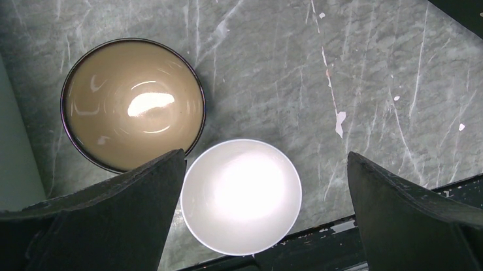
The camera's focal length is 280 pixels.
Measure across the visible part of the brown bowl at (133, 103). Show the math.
Actual size ≈ 12.3 cm
Edges: (62, 122), (200, 82)
Apparent size = √((200 − 62)² + (122 − 82)²) = 144 px
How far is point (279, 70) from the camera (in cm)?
33.7
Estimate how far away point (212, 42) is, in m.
0.322
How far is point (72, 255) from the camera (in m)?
0.068
